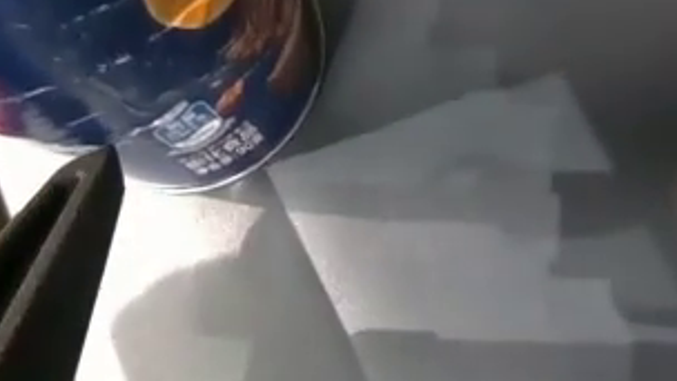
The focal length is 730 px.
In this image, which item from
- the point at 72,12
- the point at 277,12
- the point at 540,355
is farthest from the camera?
the point at 540,355

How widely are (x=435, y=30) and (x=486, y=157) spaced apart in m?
0.035

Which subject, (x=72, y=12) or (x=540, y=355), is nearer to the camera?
(x=72, y=12)

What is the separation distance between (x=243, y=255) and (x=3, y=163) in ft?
0.211

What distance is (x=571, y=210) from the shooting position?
17.2 cm

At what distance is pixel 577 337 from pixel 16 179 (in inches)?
5.53

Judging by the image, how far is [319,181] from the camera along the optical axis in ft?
0.584

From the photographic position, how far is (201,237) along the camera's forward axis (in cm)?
17.8

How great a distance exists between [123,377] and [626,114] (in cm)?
13.7

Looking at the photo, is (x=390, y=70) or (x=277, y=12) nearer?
(x=277, y=12)

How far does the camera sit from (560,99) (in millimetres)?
177

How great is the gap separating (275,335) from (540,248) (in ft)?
0.217

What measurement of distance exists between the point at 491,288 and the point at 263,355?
0.056 m

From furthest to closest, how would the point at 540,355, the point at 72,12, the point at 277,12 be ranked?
the point at 540,355 → the point at 277,12 → the point at 72,12

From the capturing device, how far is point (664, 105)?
17.4 centimetres

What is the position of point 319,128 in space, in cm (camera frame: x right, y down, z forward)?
(-0.5, -1.5, 18.0)

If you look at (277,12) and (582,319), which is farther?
(582,319)

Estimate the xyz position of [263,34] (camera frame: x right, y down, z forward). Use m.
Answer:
(-0.012, -0.026, 0.122)

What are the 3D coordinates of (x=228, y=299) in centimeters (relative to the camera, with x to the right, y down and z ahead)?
(-2.6, 2.6, 17.5)

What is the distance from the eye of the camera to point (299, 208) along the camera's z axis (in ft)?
0.582

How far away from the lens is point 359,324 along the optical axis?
171 millimetres

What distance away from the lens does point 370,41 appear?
0.601 ft

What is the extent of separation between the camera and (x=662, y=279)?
0.550 feet
